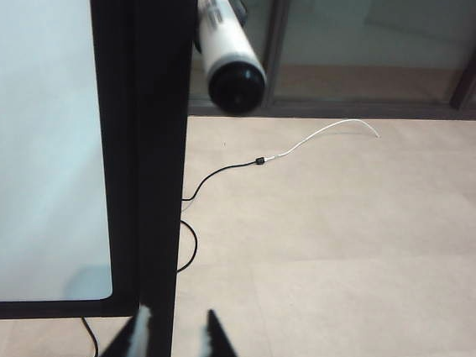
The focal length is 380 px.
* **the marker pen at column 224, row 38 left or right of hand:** Right.
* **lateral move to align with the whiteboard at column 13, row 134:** 7 centimeters left.
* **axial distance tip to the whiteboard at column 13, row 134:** 8 centimeters.
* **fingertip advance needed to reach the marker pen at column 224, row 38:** 5 centimeters.
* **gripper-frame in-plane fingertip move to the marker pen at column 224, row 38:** 1 centimeter right, 6 centimeters up.
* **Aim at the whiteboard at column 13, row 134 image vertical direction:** Up.
